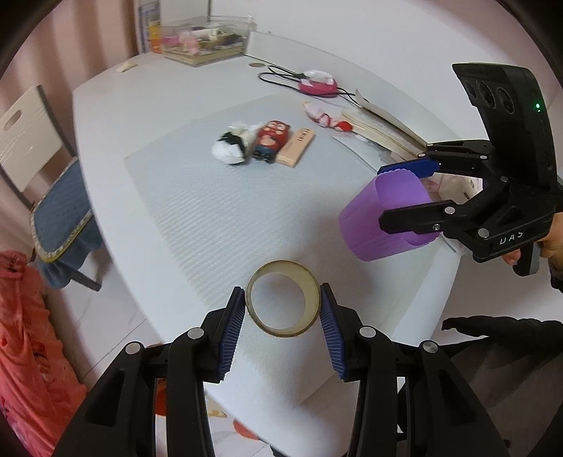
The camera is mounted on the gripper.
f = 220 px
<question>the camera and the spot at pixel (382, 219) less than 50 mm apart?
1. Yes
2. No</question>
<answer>2.</answer>
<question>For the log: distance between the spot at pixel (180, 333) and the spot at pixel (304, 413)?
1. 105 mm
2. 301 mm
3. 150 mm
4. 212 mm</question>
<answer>3.</answer>
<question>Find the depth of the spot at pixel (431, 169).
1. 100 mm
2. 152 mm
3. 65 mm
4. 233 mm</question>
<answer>2.</answer>
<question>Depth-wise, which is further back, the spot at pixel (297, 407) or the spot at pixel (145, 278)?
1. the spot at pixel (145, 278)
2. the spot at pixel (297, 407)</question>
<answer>1.</answer>
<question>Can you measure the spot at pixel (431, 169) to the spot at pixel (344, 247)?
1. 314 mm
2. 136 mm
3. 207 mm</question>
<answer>2.</answer>
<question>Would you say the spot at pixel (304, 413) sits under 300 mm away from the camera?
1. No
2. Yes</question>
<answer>2.</answer>
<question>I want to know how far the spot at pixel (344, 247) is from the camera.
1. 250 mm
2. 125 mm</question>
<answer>1.</answer>
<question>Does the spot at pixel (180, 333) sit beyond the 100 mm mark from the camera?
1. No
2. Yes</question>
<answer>2.</answer>
